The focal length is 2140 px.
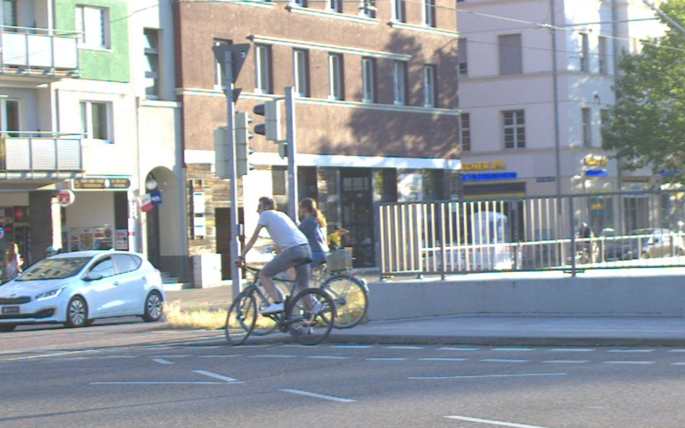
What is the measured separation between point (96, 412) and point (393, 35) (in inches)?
2478

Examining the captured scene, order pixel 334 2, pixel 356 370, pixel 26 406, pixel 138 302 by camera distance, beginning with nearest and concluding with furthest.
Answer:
pixel 26 406, pixel 356 370, pixel 138 302, pixel 334 2

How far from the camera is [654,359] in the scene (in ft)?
71.2

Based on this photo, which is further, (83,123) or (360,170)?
(360,170)

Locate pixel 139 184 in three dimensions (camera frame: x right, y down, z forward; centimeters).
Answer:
(-615, -87, 6471)

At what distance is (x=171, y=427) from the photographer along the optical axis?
1582 cm

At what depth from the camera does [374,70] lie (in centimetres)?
7775

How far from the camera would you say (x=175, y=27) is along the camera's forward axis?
221 ft

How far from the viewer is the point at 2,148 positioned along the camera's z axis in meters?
58.3

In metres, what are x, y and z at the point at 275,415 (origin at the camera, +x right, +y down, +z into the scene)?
(-0.52, 1.54, 16.48)

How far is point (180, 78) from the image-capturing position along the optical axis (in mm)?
67059

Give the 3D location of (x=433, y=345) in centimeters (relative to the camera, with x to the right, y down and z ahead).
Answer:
(106, 152, 2483)

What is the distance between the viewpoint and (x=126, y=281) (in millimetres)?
40517

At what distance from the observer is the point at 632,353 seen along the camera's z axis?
74.9 ft

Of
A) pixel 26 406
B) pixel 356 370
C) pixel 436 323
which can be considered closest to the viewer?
pixel 26 406

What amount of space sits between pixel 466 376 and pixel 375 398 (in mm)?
2515

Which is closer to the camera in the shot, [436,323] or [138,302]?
[436,323]

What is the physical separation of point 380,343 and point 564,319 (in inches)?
145

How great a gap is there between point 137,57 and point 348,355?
41.8 metres

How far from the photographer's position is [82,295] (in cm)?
3926

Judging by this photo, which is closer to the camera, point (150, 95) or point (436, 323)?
point (436, 323)

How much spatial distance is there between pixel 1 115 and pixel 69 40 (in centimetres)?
305

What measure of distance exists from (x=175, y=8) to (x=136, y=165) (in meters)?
5.67
